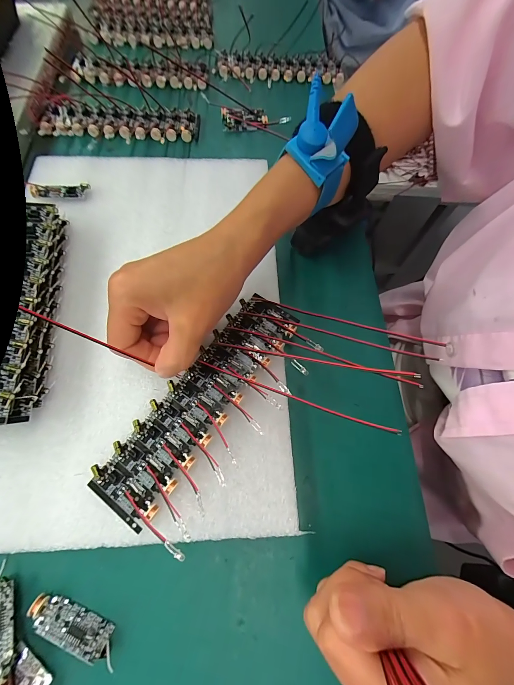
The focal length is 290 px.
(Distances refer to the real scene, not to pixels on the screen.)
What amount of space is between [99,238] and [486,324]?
11.41 inches

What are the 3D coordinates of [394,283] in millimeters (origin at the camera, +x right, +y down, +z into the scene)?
(470, -203, 997)

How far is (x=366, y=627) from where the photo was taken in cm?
10.3

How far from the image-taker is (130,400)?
192 mm

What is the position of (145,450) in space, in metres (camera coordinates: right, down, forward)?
(-0.068, 0.066, 0.178)

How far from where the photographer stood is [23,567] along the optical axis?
6.56 inches

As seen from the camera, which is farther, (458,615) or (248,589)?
(248,589)

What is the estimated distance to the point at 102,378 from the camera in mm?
197

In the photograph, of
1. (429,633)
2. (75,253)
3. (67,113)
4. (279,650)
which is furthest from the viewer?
(67,113)

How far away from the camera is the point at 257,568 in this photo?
0.166m

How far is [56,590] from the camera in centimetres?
16.1

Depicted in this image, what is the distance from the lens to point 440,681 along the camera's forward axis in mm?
104

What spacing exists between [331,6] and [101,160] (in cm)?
86.6

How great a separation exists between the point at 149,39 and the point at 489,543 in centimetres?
62.0

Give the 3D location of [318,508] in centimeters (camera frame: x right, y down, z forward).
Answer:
(3.8, 10.3, 18.2)

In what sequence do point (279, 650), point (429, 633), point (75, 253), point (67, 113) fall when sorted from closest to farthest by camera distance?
point (429, 633), point (279, 650), point (75, 253), point (67, 113)

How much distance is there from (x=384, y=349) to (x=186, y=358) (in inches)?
5.77

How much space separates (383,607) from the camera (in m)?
0.109

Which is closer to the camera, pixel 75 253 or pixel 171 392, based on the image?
pixel 171 392

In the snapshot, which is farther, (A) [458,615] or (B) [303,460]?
(B) [303,460]

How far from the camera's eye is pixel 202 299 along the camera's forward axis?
0.505ft

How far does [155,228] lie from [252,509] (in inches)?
8.98

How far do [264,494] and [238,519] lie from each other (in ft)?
0.066
